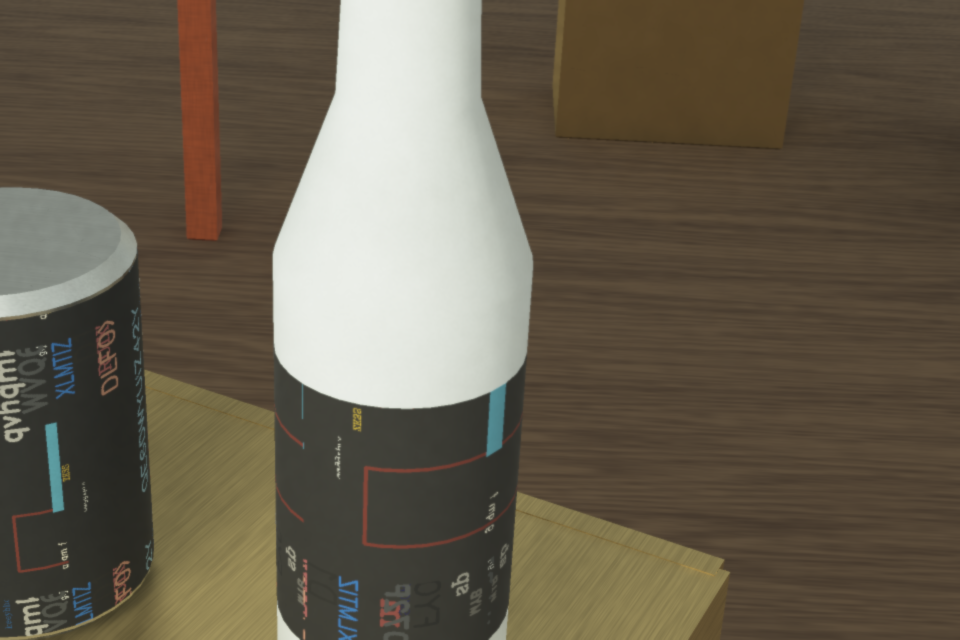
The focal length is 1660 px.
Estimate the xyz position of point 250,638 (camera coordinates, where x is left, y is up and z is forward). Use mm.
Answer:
(65, -91, 473)

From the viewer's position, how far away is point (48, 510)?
1.459 ft

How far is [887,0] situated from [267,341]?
2.128m

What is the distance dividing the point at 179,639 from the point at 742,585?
4.882 ft

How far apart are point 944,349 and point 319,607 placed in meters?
2.126

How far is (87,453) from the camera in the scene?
445mm

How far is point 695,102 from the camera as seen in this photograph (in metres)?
2.993

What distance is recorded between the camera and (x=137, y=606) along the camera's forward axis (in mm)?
483

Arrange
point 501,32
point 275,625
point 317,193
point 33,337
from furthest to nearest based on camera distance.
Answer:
point 501,32 > point 275,625 > point 33,337 > point 317,193

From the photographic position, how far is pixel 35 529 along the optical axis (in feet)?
1.462

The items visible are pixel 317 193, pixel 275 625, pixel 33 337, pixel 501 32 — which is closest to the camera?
pixel 317 193

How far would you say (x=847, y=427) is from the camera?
220.3 cm

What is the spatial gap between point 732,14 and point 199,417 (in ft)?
8.097

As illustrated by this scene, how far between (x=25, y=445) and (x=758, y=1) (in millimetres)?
2609

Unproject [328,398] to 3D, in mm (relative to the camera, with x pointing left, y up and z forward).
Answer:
(34, -18, 372)

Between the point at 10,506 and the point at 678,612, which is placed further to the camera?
the point at 678,612

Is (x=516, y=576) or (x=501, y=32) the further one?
(x=501, y=32)

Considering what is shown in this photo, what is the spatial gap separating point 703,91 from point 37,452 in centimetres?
263.8

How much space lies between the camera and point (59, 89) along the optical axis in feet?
10.242

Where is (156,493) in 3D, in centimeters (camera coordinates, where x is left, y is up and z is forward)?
(10.4, -5.6, 53.3)

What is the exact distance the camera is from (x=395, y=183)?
352mm

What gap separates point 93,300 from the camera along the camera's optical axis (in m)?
0.427
